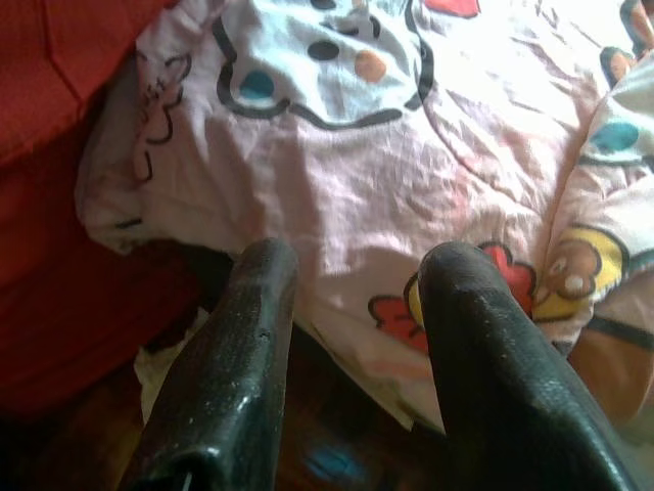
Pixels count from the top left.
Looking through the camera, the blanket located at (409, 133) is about 29.5 centimetres away.
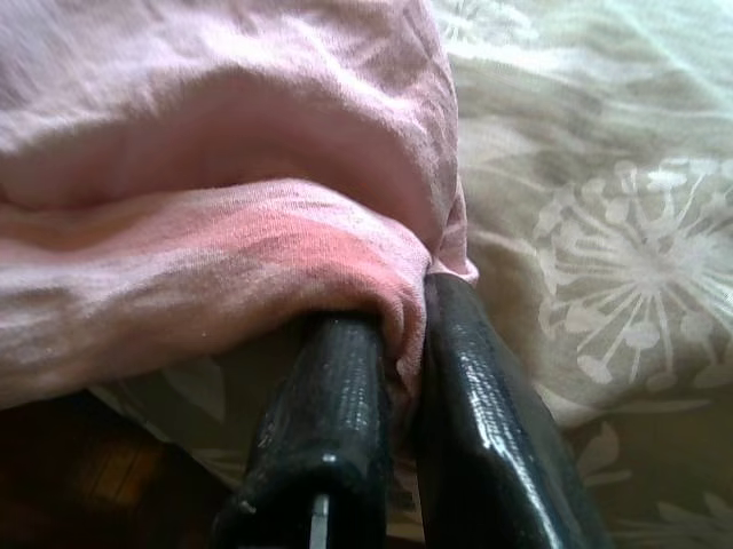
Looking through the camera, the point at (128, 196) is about 9.1 centimetres away.
